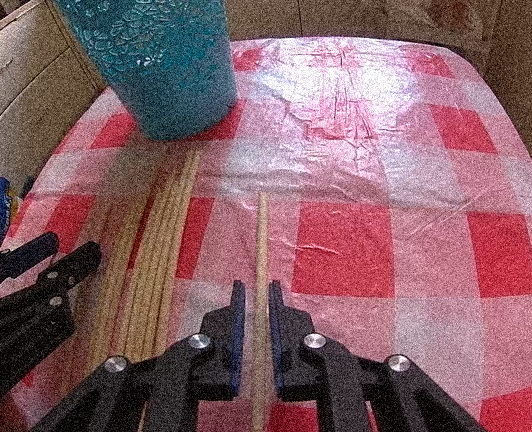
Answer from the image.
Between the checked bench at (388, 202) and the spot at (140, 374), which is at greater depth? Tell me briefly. Looks like the checked bench at (388, 202).
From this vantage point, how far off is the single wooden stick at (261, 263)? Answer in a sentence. The single wooden stick at (261, 263) sits about 14.2 centimetres away.
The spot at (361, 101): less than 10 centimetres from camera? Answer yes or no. No
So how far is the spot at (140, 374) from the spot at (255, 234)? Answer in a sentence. My estimate is 10.2 centimetres.
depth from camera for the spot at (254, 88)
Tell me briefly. Approximately 23.7 centimetres.
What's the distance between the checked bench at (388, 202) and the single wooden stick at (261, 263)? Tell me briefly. Just about 8.3 centimetres.
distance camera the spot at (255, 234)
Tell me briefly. Somewhere near 15.4 centimetres.
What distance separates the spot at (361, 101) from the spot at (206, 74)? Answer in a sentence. I get 12.6 centimetres.
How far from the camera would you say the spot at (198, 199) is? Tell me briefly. 17.4 centimetres, roughly.
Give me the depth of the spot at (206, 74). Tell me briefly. Close to 17.6 centimetres.
